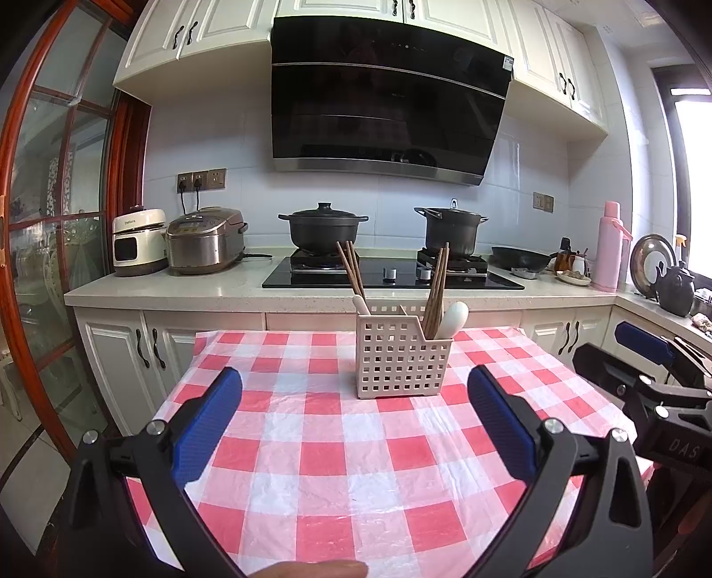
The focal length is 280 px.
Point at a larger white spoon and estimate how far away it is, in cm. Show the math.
Position in the image: (454, 317)
Edge pixels: (446, 339), (461, 301)
Span in pixels = √((461 − 446)² + (339 − 301)²) = 41 px
Actual span ≈ 6.0 cm
Depth = focal length × actual span ÷ span in pixels = 280 × 6.0 ÷ 41 = 41.0 cm
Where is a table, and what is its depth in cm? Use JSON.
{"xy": [312, 445], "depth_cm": 31.8}
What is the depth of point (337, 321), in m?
0.662
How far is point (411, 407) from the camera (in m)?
0.401
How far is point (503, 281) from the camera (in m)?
0.868
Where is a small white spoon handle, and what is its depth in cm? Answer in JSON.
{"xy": [360, 303], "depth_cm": 41.8}
